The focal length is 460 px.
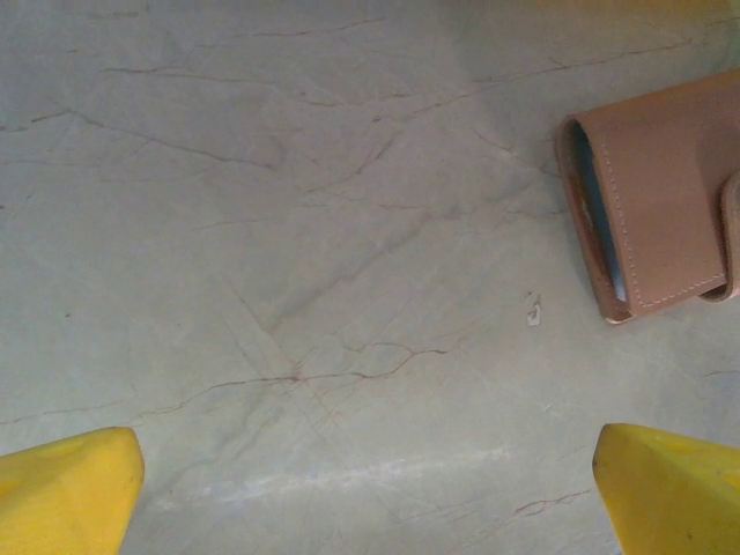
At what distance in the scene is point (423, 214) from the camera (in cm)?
15.5

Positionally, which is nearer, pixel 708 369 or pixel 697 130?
pixel 697 130

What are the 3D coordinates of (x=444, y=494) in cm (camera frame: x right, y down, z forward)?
(2.8, 7.5, 15.8)

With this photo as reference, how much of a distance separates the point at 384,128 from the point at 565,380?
11.3cm

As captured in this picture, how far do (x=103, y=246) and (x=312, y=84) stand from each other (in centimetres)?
8.1

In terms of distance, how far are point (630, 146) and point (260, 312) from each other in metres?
0.134

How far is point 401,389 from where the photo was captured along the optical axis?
0.154 m

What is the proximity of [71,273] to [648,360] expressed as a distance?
0.205 meters

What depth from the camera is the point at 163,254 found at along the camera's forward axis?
0.136 meters

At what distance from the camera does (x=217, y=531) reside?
14.0 centimetres

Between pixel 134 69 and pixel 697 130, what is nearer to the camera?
pixel 134 69

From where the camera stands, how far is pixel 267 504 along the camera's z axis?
14.4 cm

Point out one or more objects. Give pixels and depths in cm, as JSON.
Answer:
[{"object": "desk", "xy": [289, 231], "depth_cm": 14.5}]

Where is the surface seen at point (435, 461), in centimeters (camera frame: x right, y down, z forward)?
(2.5, 6.3, 15.7)

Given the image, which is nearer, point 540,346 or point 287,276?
point 287,276

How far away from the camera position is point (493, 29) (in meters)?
0.161

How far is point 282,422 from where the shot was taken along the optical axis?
14.5 cm

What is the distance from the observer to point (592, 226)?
0.164 metres
